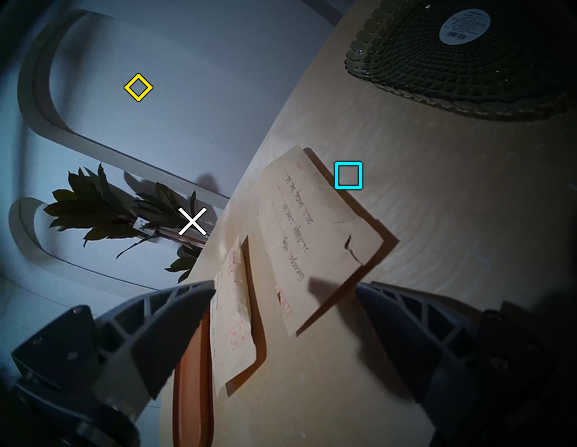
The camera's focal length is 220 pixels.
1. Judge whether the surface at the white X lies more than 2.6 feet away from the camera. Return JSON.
{"estimate": true}
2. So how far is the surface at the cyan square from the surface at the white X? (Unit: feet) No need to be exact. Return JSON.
{"estimate_ft": 5}
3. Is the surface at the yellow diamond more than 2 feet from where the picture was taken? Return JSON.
{"estimate": true}
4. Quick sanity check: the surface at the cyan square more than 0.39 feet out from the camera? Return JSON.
{"estimate": true}
